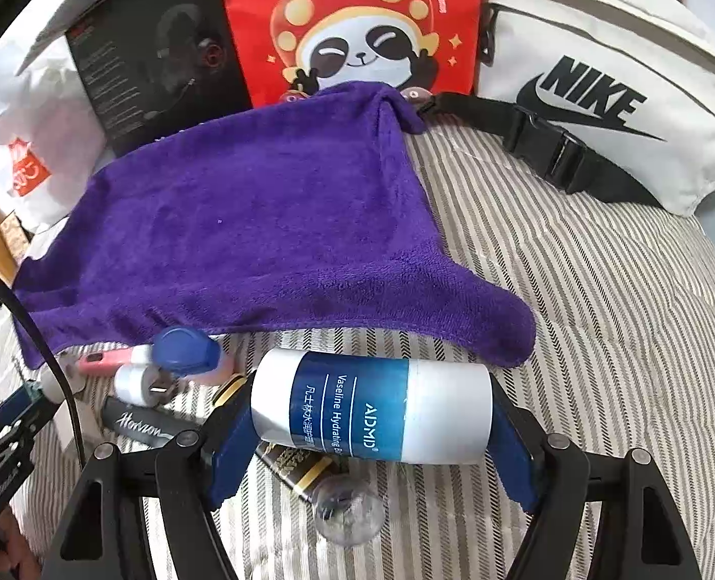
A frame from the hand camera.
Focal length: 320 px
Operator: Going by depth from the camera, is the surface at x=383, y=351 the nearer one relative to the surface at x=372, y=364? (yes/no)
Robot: no
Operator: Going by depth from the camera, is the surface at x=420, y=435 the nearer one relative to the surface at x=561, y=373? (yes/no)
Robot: yes
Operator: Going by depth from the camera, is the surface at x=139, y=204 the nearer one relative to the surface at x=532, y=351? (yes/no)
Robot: no
